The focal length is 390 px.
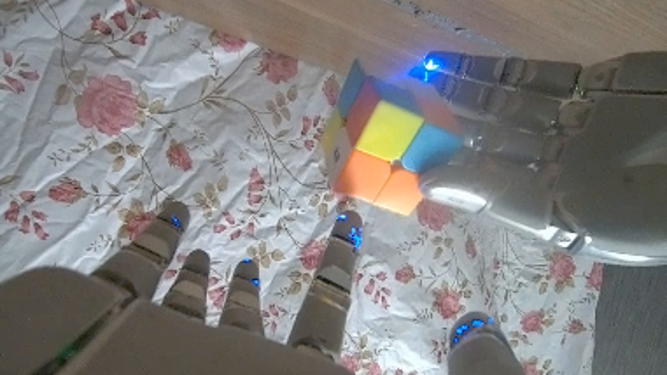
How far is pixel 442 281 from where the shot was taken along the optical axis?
0.766 m

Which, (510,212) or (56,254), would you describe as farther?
(56,254)

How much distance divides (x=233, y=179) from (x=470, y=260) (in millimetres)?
491

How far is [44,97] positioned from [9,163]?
3.76 inches

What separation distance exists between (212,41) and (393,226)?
1.353 ft

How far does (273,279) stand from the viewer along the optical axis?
0.643 meters

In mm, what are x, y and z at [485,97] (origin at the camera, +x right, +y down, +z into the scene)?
(86, -46, 248)

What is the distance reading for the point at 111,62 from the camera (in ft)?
1.767

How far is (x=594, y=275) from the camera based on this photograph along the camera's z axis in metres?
0.970

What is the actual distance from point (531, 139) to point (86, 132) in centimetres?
54.5

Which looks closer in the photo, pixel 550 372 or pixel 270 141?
pixel 270 141

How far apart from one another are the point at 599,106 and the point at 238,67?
0.507 meters

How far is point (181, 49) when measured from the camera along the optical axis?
57.9 centimetres

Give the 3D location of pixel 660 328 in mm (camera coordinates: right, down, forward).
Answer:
(1302, 538, 1706)

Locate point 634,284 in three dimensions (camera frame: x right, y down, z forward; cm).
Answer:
(126.0, 39.6, 180.3)

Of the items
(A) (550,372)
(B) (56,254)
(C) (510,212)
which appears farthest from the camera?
(A) (550,372)

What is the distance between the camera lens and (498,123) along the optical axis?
240 mm

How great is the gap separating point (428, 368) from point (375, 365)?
0.370ft

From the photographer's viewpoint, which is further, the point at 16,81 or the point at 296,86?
the point at 296,86

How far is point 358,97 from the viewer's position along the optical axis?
0.635 feet

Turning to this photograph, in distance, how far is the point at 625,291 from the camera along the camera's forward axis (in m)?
1.813

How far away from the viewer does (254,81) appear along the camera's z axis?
62.9 cm

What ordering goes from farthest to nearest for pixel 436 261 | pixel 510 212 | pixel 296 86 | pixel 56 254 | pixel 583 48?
pixel 436 261
pixel 296 86
pixel 56 254
pixel 583 48
pixel 510 212
